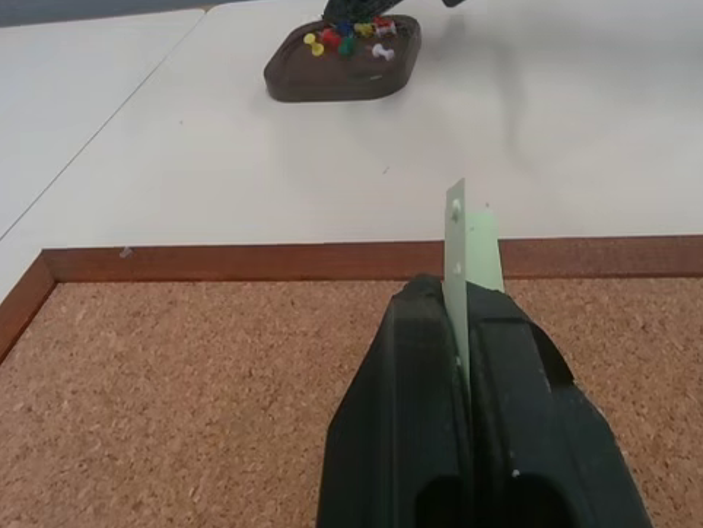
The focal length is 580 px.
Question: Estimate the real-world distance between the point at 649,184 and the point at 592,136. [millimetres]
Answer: It comes to 44 mm.

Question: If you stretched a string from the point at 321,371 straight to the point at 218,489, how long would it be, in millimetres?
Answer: Approximately 45 mm.

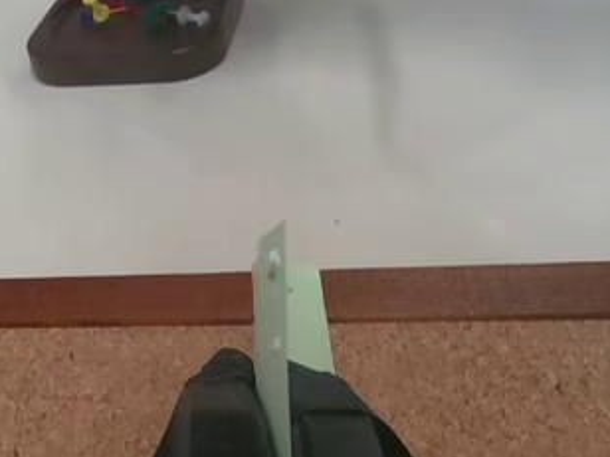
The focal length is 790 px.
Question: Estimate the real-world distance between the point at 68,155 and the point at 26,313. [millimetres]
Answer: It comes to 102 mm.

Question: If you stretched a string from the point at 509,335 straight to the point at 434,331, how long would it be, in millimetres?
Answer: Approximately 17 mm.

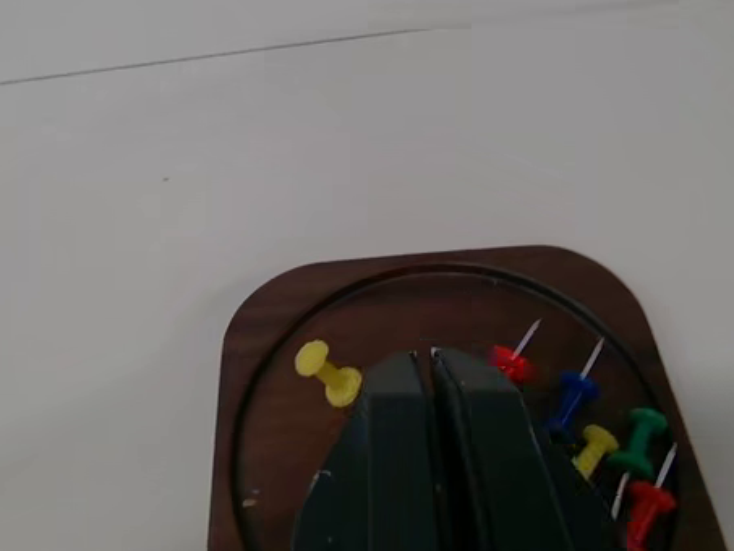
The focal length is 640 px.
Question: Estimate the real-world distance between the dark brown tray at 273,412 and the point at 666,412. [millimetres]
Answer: It comes to 85 mm.

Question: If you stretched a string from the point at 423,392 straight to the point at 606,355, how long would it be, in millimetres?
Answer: Approximately 80 mm.

